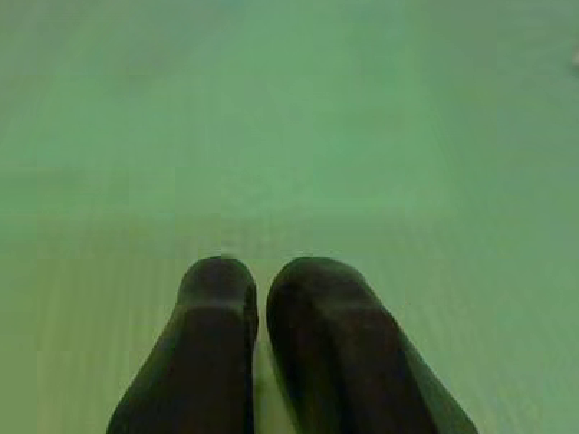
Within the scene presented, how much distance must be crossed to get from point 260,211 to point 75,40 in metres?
0.163

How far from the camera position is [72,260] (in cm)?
14.1

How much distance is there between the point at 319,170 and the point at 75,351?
77mm

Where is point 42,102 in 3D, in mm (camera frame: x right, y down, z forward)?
(-93, -43, 214)

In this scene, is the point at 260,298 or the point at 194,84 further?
the point at 194,84

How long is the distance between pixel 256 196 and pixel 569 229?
2.83 inches

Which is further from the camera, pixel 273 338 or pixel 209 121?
pixel 209 121

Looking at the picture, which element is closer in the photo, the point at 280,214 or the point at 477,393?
the point at 477,393

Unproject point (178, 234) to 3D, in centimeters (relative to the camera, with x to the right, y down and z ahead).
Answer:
(-2.8, 0.5, 14.4)

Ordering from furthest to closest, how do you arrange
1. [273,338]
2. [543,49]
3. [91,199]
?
[543,49], [91,199], [273,338]

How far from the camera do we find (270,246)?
13.8 centimetres

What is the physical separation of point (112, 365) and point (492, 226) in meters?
0.088

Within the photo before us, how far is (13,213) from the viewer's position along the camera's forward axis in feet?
0.527

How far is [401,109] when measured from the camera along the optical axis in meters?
0.177

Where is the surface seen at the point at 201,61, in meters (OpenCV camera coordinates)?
(-0.033, -0.058, 0.220)

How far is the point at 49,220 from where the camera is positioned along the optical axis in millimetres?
155

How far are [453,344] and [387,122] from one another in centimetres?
7.9

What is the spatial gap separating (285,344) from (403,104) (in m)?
0.106

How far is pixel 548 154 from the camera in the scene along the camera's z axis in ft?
0.505

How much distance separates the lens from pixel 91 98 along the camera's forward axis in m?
0.211

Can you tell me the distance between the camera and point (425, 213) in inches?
5.56

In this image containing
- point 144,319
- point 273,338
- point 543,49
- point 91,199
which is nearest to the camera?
point 273,338

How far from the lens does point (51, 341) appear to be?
0.401ft
